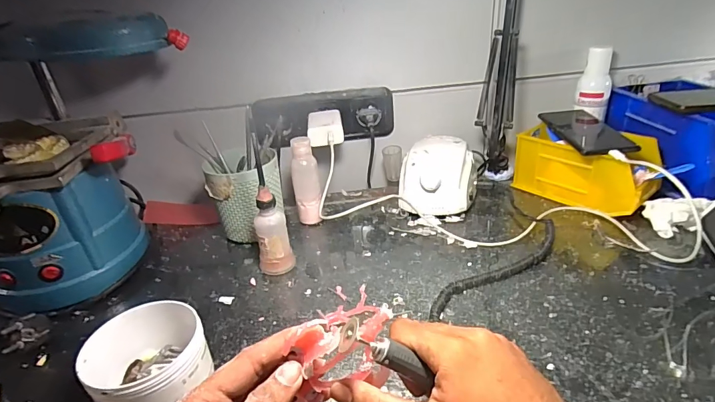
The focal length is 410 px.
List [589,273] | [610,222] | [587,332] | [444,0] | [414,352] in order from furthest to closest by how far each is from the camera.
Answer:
[444,0], [610,222], [589,273], [587,332], [414,352]

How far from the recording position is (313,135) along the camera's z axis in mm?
596

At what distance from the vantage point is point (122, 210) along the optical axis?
51.3 centimetres

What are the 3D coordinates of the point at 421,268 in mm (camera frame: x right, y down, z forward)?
(77, 81, 492)

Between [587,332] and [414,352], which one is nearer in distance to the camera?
[414,352]

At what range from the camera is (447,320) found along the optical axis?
0.41 meters

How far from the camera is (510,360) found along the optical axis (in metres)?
0.25

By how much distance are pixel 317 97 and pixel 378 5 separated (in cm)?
16.0

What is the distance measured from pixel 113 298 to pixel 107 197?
12.0cm

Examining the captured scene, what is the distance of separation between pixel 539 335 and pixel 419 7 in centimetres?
47.6

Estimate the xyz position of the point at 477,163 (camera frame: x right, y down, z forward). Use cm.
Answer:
(20.1, -6.2, 68.7)

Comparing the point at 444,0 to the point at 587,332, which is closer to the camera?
the point at 587,332

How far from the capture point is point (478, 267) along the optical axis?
484 mm

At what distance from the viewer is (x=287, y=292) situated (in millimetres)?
470

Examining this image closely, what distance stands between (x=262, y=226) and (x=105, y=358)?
7.67 inches

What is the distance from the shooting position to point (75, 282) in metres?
0.47

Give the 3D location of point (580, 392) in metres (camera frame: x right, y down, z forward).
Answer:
(0.182, 0.156, 0.334)

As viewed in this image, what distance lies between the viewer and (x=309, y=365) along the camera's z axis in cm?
25.6

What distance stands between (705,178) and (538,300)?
0.31m

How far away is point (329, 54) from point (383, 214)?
0.25m

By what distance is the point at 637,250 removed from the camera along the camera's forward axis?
488 millimetres

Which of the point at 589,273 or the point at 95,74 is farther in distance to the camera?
the point at 95,74

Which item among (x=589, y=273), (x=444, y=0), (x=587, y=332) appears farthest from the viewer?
(x=444, y=0)
